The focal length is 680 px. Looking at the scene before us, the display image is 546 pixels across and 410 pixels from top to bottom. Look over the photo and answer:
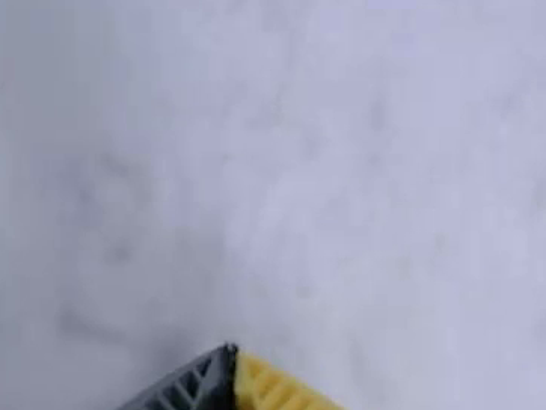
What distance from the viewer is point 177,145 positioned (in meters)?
0.155

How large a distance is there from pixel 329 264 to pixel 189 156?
0.132 feet

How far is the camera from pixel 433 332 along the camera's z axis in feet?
0.445

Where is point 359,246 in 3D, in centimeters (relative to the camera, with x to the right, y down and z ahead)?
(1.8, 0.9, 14.2)

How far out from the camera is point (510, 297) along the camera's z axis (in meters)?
0.134

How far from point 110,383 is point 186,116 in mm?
62

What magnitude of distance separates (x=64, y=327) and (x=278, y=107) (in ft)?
0.225

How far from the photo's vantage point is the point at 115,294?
0.495 ft

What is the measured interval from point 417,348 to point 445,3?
0.073 meters

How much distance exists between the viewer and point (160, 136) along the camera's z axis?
156mm

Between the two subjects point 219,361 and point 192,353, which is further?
point 192,353

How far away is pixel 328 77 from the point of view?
0.495 feet

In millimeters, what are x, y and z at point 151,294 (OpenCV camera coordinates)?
(-27, 20, 149)

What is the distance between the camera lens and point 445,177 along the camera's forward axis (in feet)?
0.464

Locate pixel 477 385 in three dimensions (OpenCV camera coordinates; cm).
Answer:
(4.0, 3.5, 13.2)

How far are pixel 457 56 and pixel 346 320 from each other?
6.0 centimetres

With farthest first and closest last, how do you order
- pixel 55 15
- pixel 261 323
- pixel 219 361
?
pixel 55 15 → pixel 261 323 → pixel 219 361

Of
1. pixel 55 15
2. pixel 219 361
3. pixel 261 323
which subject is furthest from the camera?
pixel 55 15

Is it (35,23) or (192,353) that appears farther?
(35,23)

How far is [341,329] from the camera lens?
0.457 ft

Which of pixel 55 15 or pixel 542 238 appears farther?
pixel 55 15

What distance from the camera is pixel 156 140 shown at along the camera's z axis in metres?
0.156

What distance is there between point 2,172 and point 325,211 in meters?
0.078
